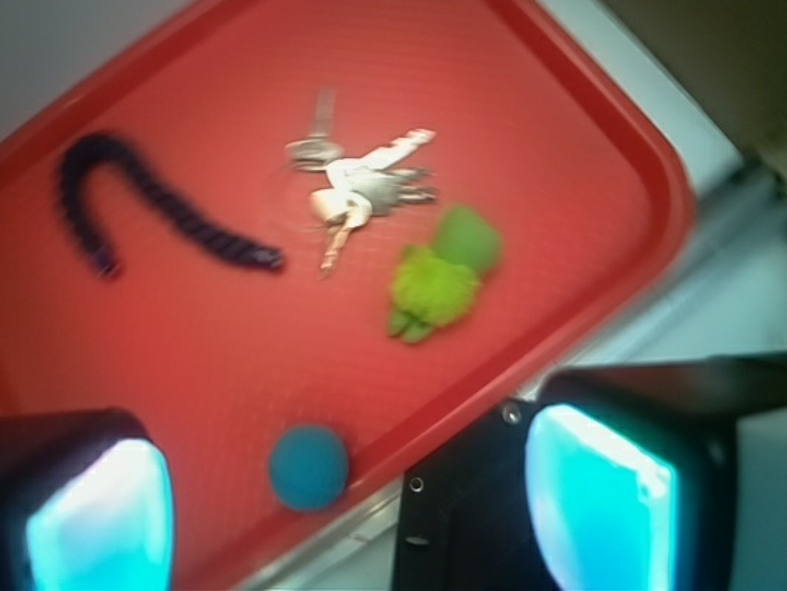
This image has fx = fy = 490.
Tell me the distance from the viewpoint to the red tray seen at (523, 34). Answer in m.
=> 0.286 m
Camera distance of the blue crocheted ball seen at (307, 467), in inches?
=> 9.2 in
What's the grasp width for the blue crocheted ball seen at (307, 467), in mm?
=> 40 mm
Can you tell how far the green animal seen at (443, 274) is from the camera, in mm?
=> 253 mm
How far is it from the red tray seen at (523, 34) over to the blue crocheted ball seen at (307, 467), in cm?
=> 27.2 cm
